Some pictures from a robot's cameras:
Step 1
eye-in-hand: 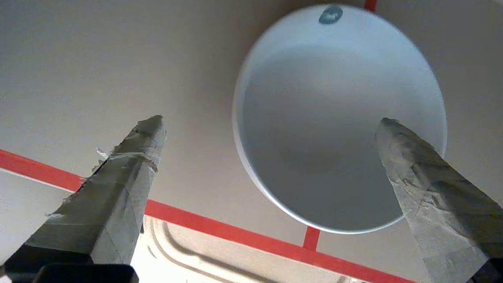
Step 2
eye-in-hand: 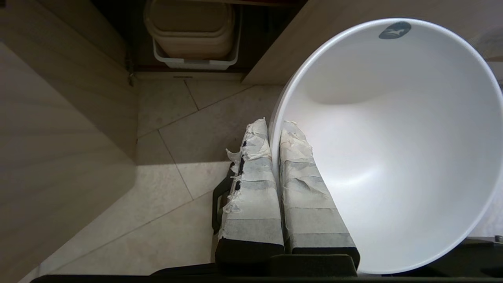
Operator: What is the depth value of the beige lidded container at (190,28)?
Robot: It's about 26.5 in away.
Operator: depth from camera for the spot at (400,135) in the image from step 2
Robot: Approximately 5.5 in.
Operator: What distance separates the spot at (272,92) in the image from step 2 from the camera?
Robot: Approximately 43.9 in.
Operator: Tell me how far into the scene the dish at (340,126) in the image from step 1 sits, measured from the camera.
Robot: Estimated at 7.2 in.
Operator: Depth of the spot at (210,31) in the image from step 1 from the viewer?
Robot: Approximately 7.5 in.
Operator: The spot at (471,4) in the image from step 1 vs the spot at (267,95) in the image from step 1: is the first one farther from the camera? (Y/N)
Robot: Y.
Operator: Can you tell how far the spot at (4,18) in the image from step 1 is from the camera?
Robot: I'd estimate 6.3 in.
